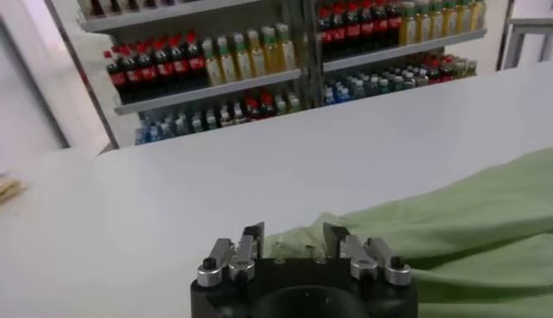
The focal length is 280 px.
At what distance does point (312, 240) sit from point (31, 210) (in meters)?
0.458

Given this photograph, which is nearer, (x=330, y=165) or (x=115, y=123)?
(x=330, y=165)

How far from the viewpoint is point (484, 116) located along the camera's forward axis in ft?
1.610

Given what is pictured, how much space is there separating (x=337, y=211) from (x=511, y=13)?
1564 mm

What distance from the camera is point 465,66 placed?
147.1cm

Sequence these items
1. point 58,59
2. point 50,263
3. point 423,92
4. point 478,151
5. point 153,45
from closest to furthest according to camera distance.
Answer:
point 50,263 → point 478,151 → point 423,92 → point 153,45 → point 58,59

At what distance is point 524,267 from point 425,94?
446 mm

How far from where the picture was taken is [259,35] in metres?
1.343

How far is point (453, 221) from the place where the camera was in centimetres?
29.3

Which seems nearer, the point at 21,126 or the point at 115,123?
the point at 115,123

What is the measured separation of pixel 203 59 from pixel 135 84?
327mm

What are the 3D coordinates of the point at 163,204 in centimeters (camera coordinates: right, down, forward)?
(-16.7, 6.1, 40.9)

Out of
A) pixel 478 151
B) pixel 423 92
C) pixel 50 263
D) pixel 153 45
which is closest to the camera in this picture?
pixel 50 263

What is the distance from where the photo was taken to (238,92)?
1569 mm

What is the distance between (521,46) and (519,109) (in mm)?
1116

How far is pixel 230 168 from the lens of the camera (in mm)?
469

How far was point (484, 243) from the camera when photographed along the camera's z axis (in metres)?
0.271

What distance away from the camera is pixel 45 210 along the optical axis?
1.456ft

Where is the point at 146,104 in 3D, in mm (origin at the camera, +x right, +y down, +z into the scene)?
(-605, -263, 1287)

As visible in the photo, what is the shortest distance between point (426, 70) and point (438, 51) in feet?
1.213

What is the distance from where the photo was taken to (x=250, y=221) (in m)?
0.349

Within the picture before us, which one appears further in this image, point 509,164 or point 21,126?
point 21,126

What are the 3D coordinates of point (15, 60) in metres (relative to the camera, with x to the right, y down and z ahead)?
(-1.558, -0.597, 1.666)
